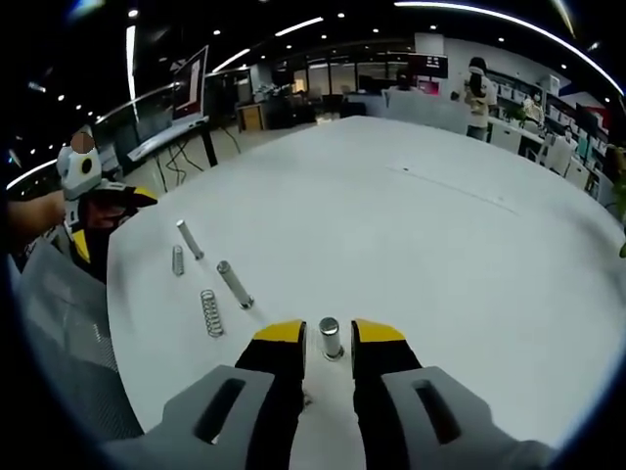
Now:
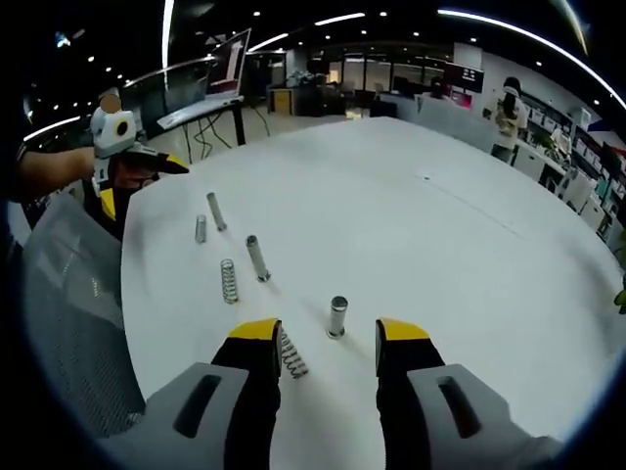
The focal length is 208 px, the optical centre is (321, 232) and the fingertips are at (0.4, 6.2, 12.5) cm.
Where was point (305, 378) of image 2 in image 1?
[309, 407]
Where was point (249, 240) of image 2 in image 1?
[221, 266]
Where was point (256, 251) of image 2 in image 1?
[232, 277]
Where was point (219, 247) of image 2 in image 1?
[198, 277]
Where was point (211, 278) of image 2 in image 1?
[194, 312]
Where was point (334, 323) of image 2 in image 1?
[329, 347]
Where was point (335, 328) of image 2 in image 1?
[331, 351]
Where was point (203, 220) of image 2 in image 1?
[180, 251]
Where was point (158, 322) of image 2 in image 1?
[149, 364]
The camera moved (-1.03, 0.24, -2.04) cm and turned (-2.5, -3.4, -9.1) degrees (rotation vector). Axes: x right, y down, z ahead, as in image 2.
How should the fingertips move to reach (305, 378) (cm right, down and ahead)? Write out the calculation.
Match in image 1: (309, 407)
Lens distortion: too large to triangulate
Depth ≈ 14.0 cm
Right of the camera ≈ -1.3 cm
Down from the camera ≈ 12.0 cm
Offset = (right, down, depth) - fingertips = (-1.3, 12.0, 14.0) - (0.4, 6.2, 12.5) = (-1.7, 5.8, 1.5) cm
Is that point where the fingertips would close? no
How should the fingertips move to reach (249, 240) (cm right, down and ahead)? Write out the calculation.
Match in image 1: (221, 266)
Lens distortion: too large to triangulate
Depth ≈ 18.4 cm
Right of the camera ≈ -6.6 cm
Down from the camera ≈ 0.7 cm
Offset = (right, down, depth) - fingertips = (-6.6, 0.7, 18.4) - (0.4, 6.2, 12.5) = (-7.0, -5.5, 5.9) cm
Is that point where the fingertips would close? no
